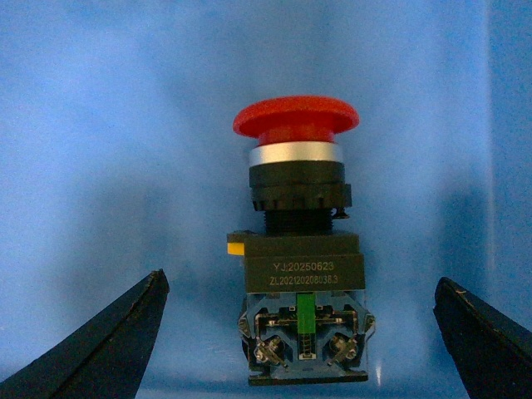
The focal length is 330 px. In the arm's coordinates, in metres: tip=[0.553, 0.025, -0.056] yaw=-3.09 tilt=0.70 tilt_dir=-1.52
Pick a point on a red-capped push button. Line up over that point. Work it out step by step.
Red-capped push button: at (295, 249)
Where the gripper would land: (294, 274)
Offset right in the picture ≈ -0.001 m
Offset up in the picture ≈ 0.007 m
Picture right, in the arm's axes = (cos(yaw), sin(yaw)) = (cos(-3.09), sin(-3.09)) = (-0.999, -0.052)
Picture up, in the arm's axes = (-sin(yaw), cos(yaw)) = (0.052, -0.999)
Move = offset right × picture right + offset up × picture up = -0.001 × (-0.999, -0.052) + 0.007 × (0.052, -0.999) = (0.001, -0.007) m
Target = tip + move = (0.553, 0.025) + (0.001, -0.007) = (0.554, 0.018) m
Distance to move = √(0.001² + (-0.007)²) = 0.007 m
Lined up before the move (within 0.02 m)? 0.007 < 0.02, so yes
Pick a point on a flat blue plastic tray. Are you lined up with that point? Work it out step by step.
Flat blue plastic tray: at (117, 116)
Where the gripper would land: (294, 274)
Offset right in the picture ≈ -0.064 m
Offset up in the picture ≈ 0.055 m
Picture right, in the arm's axes = (cos(yaw), sin(yaw)) = (cos(-3.09), sin(-3.09)) = (-0.999, -0.052)
Picture up, in the arm's axes = (-sin(yaw), cos(yaw)) = (0.052, -0.999)
Move = offset right × picture right + offset up × picture up = -0.064 × (-0.999, -0.052) + 0.055 × (0.052, -0.999) = (0.067, -0.052) m
Target = tip + move = (0.553, 0.025) + (0.067, -0.052) = (0.620, -0.027) m
Distance to move = √(0.067² + (-0.052)²) = 0.085 m
Lined up (within 0.02 m)? 0.085 ≥ 0.02, so no
